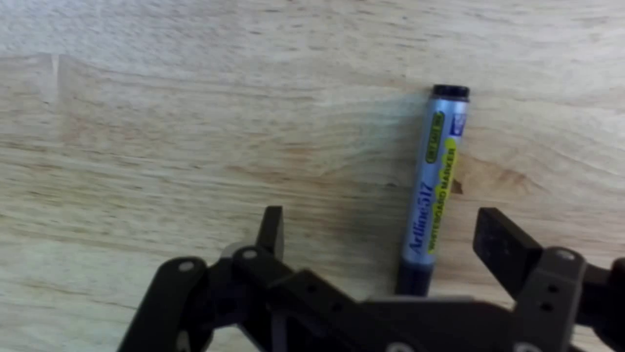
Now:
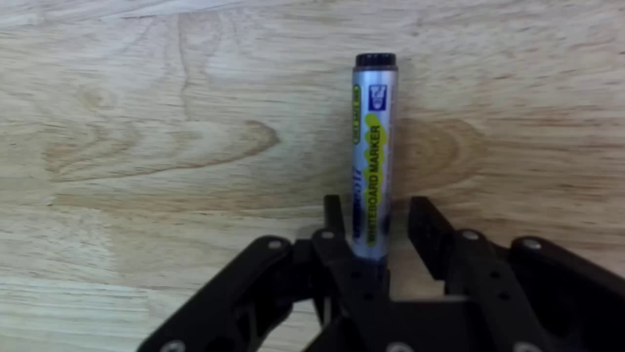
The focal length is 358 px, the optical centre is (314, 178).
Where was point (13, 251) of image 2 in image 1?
out of view
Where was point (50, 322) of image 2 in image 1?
out of view
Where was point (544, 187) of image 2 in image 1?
[21, 192]
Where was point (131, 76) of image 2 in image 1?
out of view
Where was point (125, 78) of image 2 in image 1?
out of view
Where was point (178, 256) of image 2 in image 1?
out of view
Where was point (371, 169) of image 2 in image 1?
moved
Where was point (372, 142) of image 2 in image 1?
moved
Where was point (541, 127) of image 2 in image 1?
[10, 148]
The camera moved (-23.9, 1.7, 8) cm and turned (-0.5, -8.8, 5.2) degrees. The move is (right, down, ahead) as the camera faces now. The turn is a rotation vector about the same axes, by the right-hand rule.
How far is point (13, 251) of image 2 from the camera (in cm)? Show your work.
Match in image 1: out of view, so can't triangulate
Depth by eye ≈ 23.7 cm
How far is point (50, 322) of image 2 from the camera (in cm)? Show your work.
Match in image 1: out of view, so can't triangulate
Depth by eye ≈ 24.7 cm
